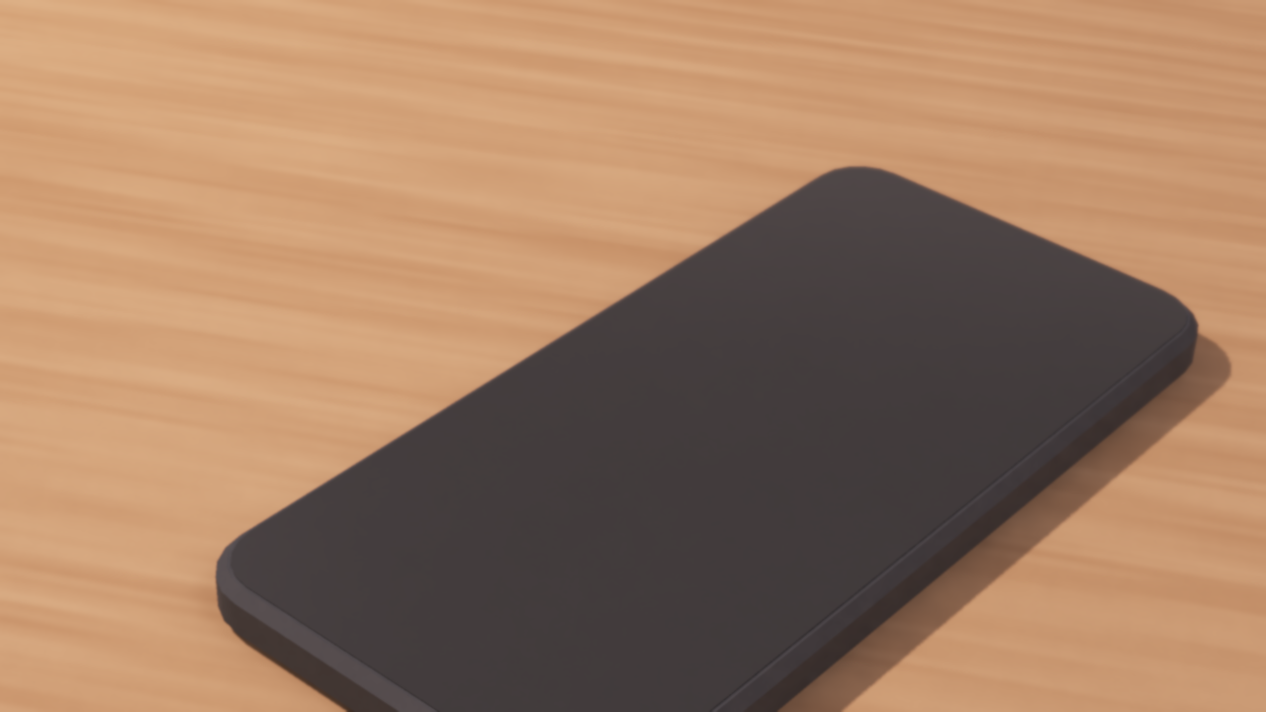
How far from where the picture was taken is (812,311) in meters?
0.373

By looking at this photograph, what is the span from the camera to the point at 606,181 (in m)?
0.418

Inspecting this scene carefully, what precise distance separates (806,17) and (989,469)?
150 mm

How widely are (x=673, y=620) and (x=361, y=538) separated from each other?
43mm

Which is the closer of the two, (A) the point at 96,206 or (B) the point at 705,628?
(B) the point at 705,628

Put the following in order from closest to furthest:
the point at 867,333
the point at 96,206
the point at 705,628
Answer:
the point at 705,628 < the point at 867,333 < the point at 96,206

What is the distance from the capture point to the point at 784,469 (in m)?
0.341

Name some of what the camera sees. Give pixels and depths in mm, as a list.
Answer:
- phone (714, 468): 341 mm

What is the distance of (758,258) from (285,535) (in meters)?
0.095

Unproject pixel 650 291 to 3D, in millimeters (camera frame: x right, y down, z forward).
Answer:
(3, -10, 376)

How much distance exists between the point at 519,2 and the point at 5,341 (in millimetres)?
137

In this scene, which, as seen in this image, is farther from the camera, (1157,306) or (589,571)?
(1157,306)

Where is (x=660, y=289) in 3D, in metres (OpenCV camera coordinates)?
(0.004, -0.010, 0.377)

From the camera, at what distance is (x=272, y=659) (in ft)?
1.045

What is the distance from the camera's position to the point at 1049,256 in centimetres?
38.8

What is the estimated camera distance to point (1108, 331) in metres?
0.371

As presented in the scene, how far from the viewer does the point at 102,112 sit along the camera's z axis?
432 mm

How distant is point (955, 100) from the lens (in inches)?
17.50
